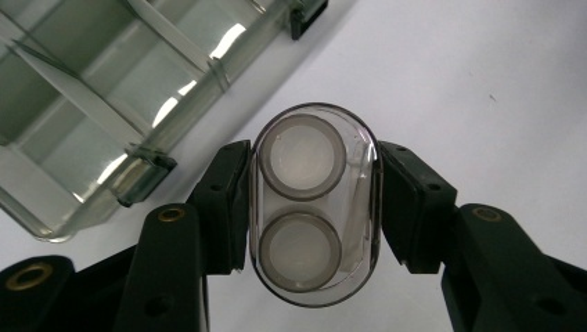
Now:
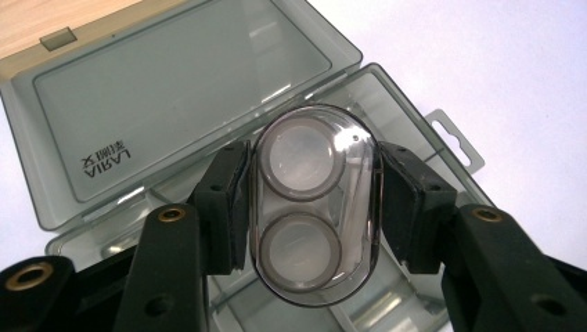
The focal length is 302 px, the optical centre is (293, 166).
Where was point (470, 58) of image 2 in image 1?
out of view
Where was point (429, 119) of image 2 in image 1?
out of view
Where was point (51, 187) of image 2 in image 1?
out of view
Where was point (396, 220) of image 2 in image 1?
on the gripper
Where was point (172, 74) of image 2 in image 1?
out of view
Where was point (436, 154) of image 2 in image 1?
out of view
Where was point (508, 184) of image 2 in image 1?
out of view
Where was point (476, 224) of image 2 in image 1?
on the gripper
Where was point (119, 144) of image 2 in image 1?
out of view
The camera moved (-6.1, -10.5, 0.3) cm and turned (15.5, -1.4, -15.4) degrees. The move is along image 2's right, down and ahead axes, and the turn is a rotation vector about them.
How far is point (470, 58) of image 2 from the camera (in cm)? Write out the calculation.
Match in image 1: out of view, so can't triangulate
Estimated depth ≈ 23.7 cm
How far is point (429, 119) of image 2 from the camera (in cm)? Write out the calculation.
Match in image 1: out of view, so can't triangulate
Estimated depth ≈ 17.9 cm
